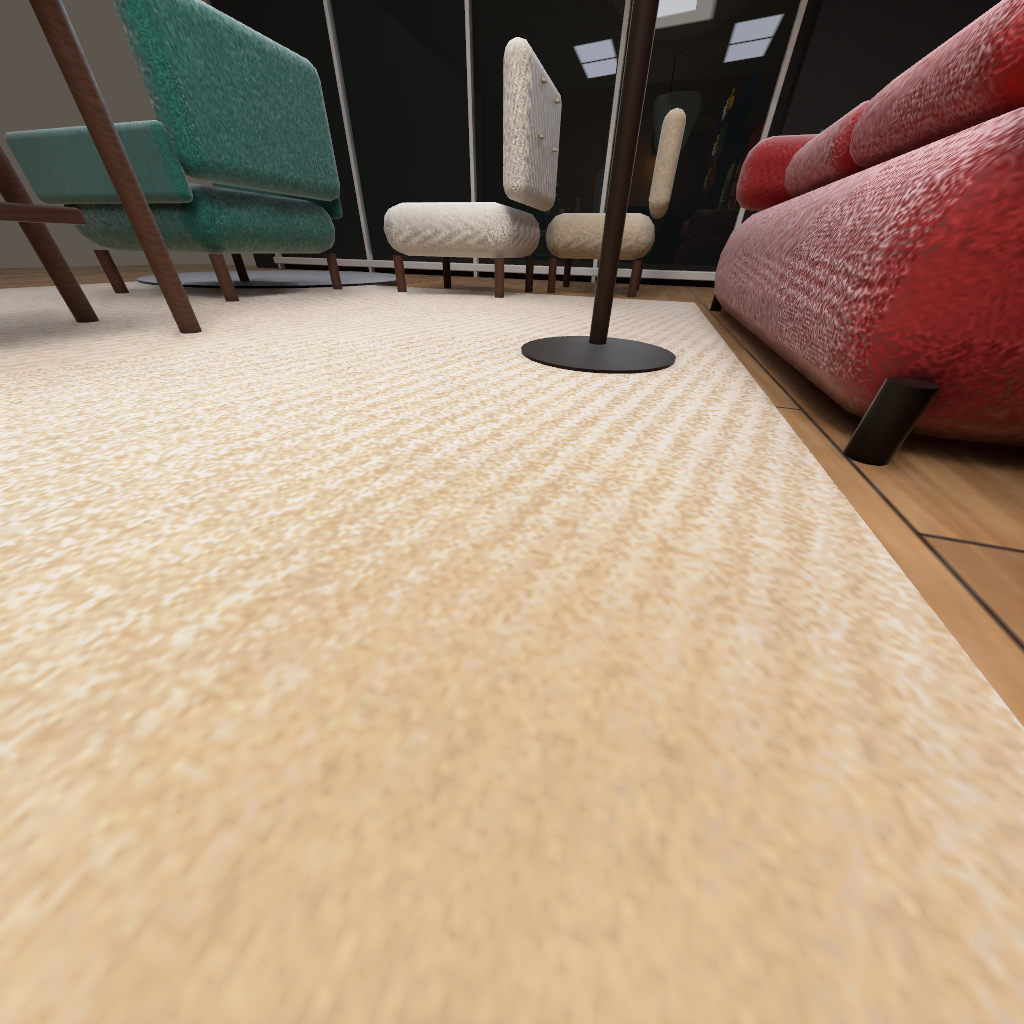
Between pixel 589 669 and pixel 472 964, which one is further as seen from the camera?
pixel 589 669

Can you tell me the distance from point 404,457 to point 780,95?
449.7 cm

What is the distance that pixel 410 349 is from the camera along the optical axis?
1.075m

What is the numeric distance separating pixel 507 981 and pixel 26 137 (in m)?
3.155

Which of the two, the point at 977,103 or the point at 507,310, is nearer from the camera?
the point at 977,103

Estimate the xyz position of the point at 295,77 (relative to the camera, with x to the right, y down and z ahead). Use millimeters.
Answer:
(-1068, -2144, 1822)

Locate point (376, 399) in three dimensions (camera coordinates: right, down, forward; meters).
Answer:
(-0.264, -0.219, 0.718)

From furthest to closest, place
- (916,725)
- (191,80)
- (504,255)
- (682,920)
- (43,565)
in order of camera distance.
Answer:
(504,255)
(191,80)
(43,565)
(916,725)
(682,920)

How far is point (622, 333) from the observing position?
1.354 metres

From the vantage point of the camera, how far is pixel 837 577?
0.344 meters

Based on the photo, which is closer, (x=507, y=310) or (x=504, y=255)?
(x=507, y=310)

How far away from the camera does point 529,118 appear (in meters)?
1.801

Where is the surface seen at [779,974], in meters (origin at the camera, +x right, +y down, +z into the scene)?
(0.111, 0.192, 0.153)

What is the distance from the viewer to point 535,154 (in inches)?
77.26

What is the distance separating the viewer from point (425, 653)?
0.271 meters

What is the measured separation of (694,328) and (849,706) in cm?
158.7

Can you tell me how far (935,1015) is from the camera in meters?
0.146

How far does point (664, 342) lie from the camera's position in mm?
1233

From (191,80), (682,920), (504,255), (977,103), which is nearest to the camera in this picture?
(682,920)

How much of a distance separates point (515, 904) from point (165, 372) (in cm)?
114.6

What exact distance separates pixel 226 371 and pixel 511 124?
1.932 metres

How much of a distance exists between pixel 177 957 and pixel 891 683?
1.392 feet

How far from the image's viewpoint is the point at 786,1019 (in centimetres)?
14.4
